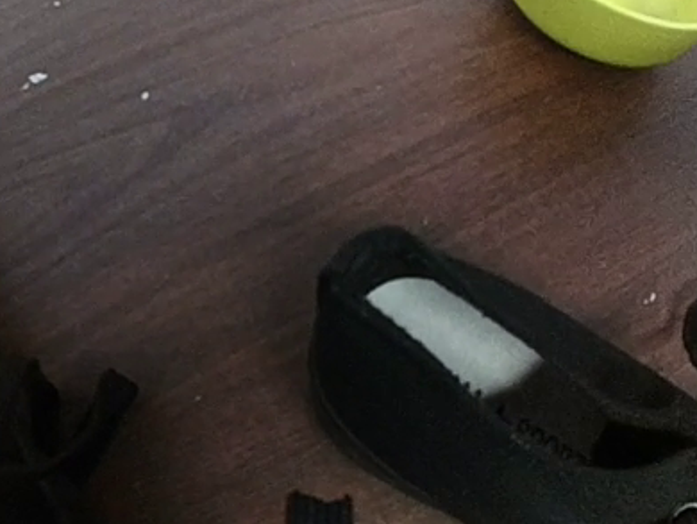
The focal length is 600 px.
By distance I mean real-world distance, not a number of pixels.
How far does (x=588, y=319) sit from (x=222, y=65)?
172mm

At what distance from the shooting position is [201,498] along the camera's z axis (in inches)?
6.76

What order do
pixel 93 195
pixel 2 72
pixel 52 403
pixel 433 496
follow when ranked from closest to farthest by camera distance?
pixel 433 496 → pixel 52 403 → pixel 93 195 → pixel 2 72

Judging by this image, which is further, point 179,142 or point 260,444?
point 179,142

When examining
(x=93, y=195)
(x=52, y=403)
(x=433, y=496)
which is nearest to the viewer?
(x=433, y=496)

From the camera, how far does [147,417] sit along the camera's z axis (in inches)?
7.10

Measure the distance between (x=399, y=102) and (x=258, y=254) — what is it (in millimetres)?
83

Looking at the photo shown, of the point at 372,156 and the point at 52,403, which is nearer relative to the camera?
the point at 52,403

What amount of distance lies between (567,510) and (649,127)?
178 millimetres

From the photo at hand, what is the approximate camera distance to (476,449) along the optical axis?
0.429 ft

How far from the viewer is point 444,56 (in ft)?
0.790

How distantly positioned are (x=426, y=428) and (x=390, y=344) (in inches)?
0.87

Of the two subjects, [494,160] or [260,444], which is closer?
[260,444]

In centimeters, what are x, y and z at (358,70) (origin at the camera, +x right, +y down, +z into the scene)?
(0.5, -7.7, 23.6)

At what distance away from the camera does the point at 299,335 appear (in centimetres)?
19.3

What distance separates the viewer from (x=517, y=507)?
13.0 cm

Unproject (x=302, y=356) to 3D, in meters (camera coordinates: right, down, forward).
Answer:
(-0.015, 0.030, 0.190)

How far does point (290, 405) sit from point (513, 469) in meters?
0.080

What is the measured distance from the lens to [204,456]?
0.580ft

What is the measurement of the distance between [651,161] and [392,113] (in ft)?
0.360

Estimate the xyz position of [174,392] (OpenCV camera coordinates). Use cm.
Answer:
(-5.6, 4.2, 18.4)

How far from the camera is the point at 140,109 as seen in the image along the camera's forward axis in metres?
0.225

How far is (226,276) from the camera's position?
200 mm
